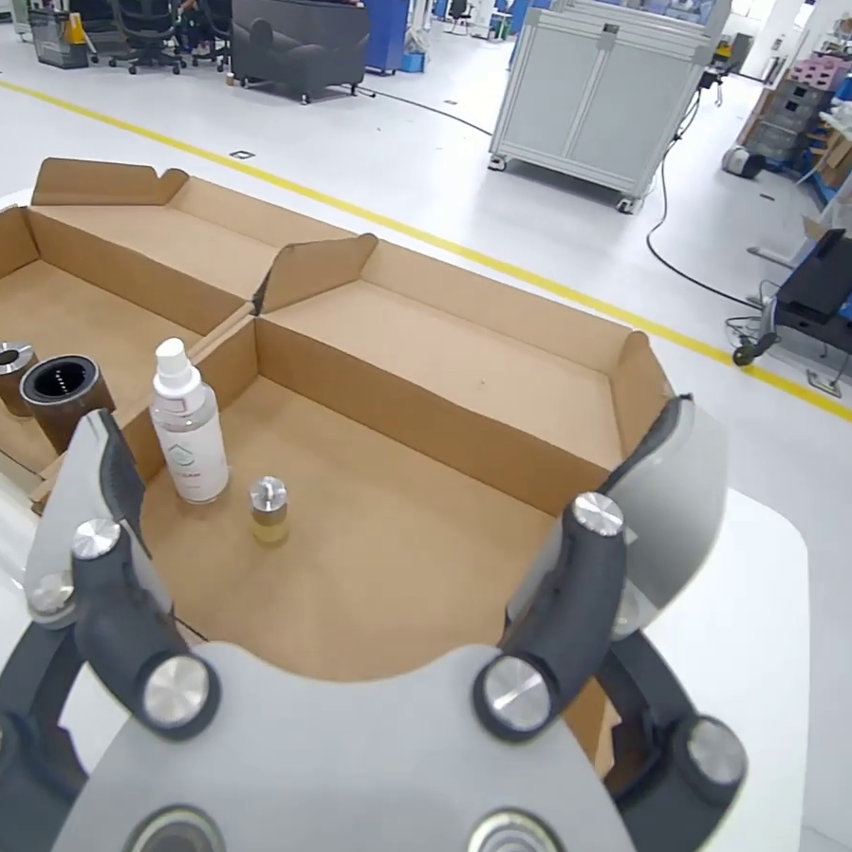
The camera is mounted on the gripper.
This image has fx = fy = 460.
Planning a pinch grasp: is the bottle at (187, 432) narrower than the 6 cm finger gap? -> yes
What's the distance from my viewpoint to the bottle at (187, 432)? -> 27.8 cm
